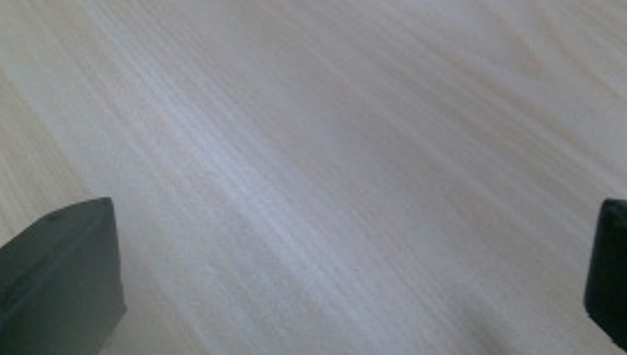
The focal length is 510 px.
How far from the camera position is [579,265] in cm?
13.4

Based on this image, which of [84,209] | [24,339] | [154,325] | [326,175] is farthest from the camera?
[326,175]

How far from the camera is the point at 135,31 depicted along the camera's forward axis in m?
0.17

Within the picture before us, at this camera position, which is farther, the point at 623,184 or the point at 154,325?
the point at 623,184

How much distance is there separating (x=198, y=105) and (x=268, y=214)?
4.3 centimetres

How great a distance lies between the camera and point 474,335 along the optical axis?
12.4cm

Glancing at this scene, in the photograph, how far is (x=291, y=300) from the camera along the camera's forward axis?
12.7 cm

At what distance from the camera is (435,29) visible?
0.17 meters

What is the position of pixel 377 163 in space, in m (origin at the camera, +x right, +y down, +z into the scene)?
(0.018, -0.004, 0.147)

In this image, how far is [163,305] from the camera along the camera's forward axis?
125mm

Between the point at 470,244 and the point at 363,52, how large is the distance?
7.2 centimetres

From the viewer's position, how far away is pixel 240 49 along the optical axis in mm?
166

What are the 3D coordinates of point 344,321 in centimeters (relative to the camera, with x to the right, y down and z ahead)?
(0.8, 3.6, 12.5)

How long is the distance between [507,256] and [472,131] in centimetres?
4.0

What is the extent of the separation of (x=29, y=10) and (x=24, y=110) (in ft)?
0.14

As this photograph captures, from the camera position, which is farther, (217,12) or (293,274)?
(217,12)

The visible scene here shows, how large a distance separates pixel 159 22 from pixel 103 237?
0.11m

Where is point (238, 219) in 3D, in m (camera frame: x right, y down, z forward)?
(-0.020, 0.011, 0.137)

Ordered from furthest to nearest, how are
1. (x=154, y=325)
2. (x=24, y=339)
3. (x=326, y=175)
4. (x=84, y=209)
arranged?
(x=326, y=175) → (x=154, y=325) → (x=84, y=209) → (x=24, y=339)

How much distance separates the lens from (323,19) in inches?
6.84

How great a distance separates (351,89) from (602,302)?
0.312 feet

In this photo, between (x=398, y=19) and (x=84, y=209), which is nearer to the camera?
(x=84, y=209)

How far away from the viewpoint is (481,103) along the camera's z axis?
159mm
